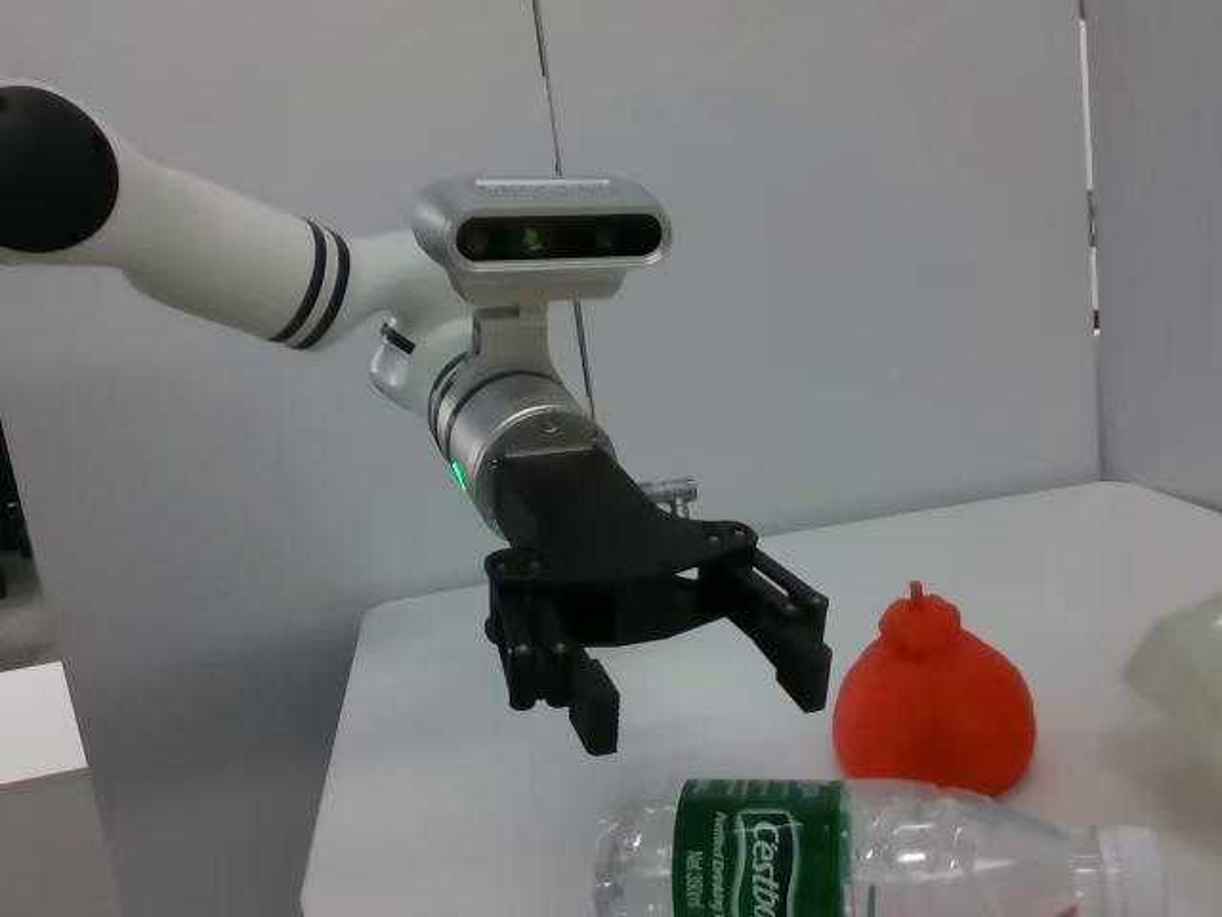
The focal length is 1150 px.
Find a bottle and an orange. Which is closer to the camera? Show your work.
Bottle: at (879, 851), depth ≈ 35.5 cm
Orange: at (938, 698), depth ≈ 46.9 cm
Comparison: 35.5 < 46.9
Closer: bottle
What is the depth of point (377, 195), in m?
0.772
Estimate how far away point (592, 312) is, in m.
0.825
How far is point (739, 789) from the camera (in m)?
0.376
